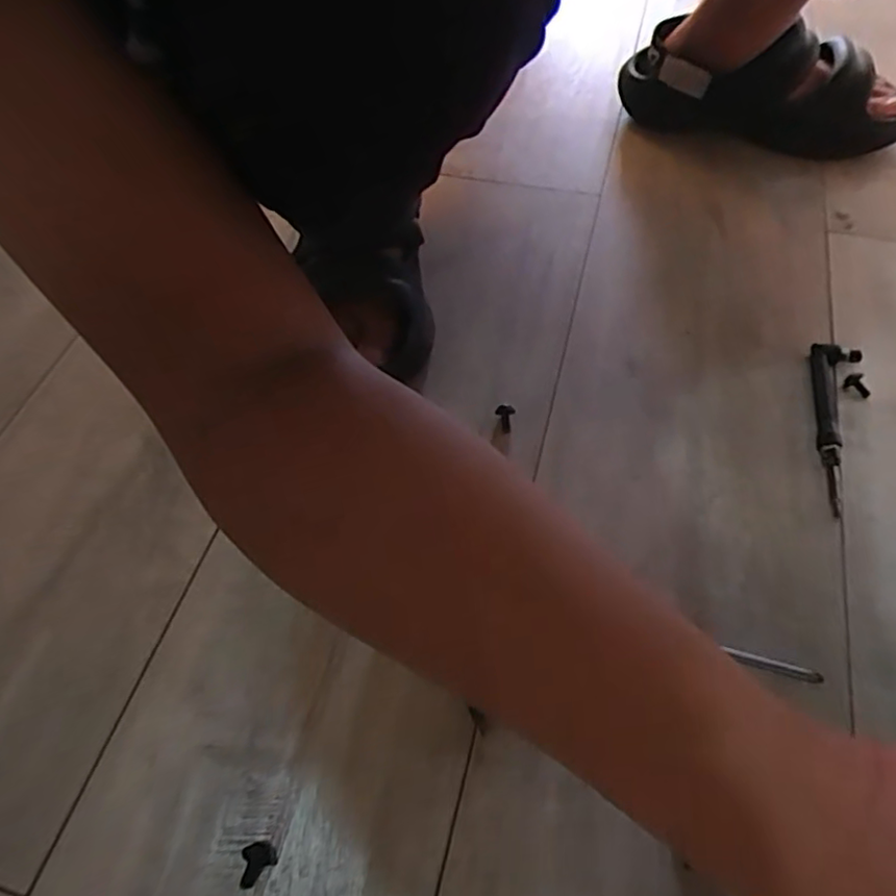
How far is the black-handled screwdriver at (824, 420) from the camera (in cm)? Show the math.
Edges: (836, 346), (833, 516)
True span across the view: about 12.1 cm
Span in the image = sqrt((836 - 833)^2 + (516 - 346)^2) = 170 px
Focal length: about 630 px
Distance from the camera = focal length * true span / span in the image = 630 * 12.1 / 170 = 44.8 cm
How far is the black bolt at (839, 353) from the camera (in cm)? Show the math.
Edges: (810, 348), (862, 360)
True span across the view: about 4.0 cm
Span in the image = sqrt((862 - 810)^2 + (360 - 348)^2) = 53 px
Distance from the camera = focal length * true span / span in the image = 630 * 4.0 / 53 = 47.5 cm
